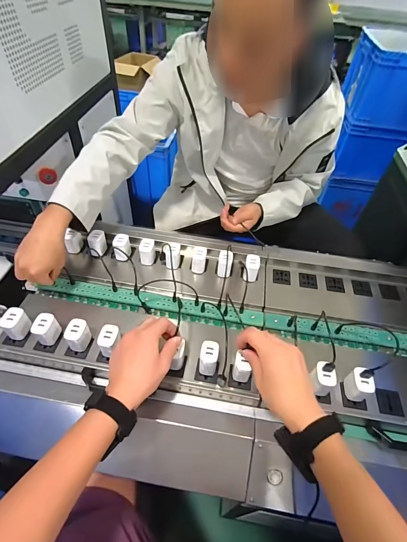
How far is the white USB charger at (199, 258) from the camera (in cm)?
68.4
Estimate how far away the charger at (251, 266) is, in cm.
66.8
